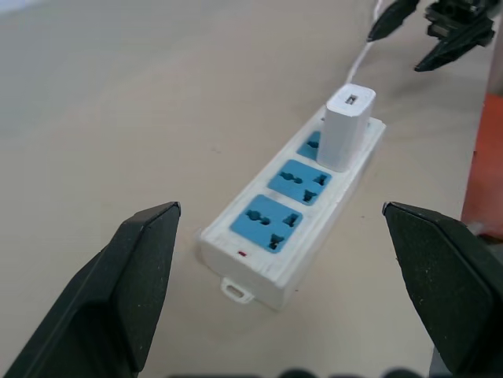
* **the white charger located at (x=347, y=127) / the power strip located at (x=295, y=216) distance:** 6 centimetres.
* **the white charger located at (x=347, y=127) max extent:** 6 centimetres.
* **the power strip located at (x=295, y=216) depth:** 19 centimetres.
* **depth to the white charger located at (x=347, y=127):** 19 centimetres.
